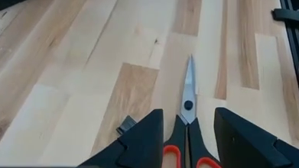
Q: in the tool frame, how should the end effector translate to align with the scissors at column 197, row 146?
right 19 mm, then down 99 mm

Along the gripper's pointing direction, would the scissors at column 197, row 146 lie beyond a 200 mm advance?
no

